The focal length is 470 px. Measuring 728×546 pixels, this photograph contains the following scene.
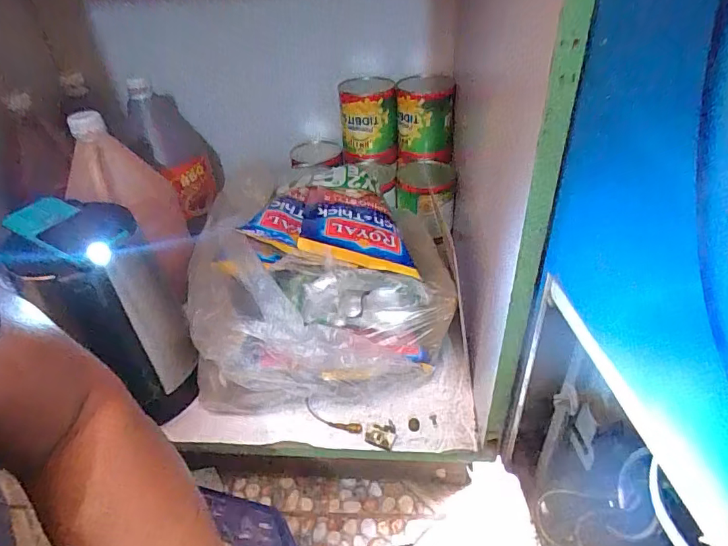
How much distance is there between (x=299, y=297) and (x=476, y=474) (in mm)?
326

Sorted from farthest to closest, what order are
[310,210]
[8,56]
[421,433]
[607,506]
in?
[8,56]
[310,210]
[421,433]
[607,506]

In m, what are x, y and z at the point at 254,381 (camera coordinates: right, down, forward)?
(-0.122, 0.121, 0.524)

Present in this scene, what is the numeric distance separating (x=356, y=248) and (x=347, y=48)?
39.7 centimetres

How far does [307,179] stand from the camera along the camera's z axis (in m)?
0.743

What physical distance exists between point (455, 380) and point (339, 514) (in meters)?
0.220

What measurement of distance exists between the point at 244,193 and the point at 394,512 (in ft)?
1.549

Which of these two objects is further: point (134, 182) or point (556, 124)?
point (134, 182)

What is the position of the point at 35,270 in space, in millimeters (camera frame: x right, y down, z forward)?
(-295, -3, 424)

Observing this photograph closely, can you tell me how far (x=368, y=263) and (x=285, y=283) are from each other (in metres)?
0.101

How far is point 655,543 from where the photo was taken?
43.2cm

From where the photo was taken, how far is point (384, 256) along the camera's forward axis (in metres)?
0.577

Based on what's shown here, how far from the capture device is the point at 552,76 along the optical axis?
0.276 meters

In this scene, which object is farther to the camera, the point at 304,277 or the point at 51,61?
the point at 51,61

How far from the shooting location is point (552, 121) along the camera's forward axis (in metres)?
0.289

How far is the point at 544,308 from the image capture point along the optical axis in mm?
366

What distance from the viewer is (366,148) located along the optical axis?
0.855 m

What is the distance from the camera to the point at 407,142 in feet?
2.742

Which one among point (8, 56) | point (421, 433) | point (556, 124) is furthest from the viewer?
point (8, 56)

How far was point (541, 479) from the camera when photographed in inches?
18.94

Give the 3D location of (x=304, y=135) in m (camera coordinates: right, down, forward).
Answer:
(-0.130, -0.303, 1.039)

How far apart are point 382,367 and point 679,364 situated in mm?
352

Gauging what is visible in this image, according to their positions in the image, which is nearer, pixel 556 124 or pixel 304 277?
pixel 556 124
